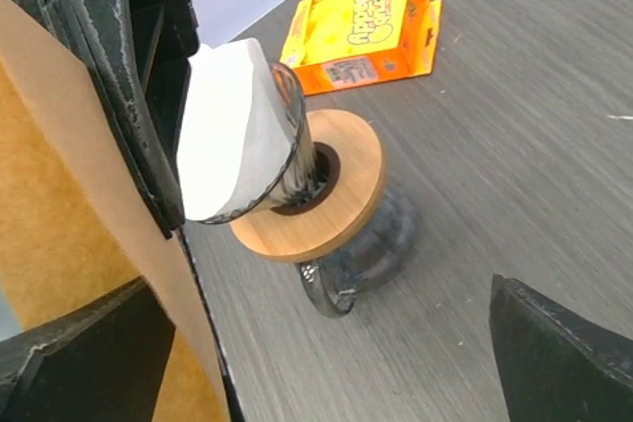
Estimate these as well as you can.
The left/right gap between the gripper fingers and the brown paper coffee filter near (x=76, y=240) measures 5.4 cm left.
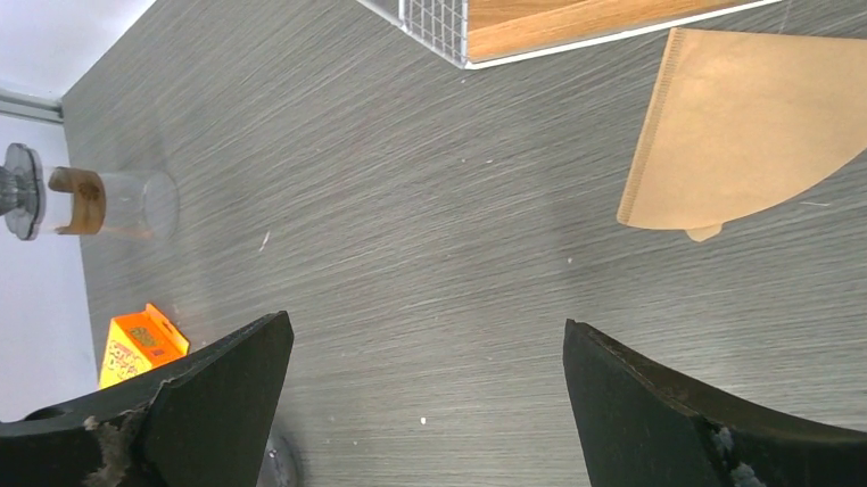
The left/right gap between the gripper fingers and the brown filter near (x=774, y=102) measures 18.1 cm right.
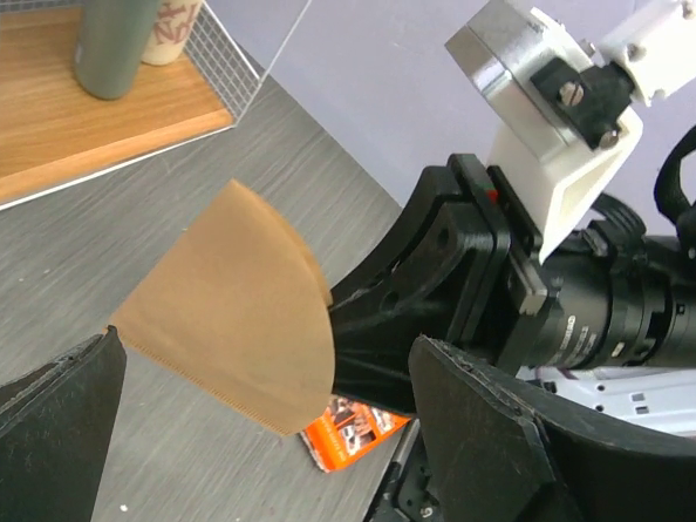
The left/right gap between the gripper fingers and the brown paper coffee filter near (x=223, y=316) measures 2.0 cm left.
